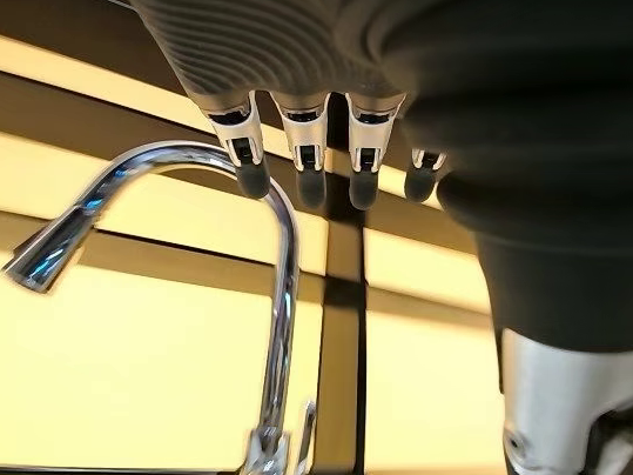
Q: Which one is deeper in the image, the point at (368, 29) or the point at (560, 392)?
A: The point at (560, 392).
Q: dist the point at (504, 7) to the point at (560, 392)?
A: About 90mm.
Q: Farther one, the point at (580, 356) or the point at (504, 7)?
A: Looks like the point at (580, 356).
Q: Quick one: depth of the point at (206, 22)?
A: Roughly 82mm from the viewpoint.
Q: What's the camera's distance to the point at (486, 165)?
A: 71mm or so.
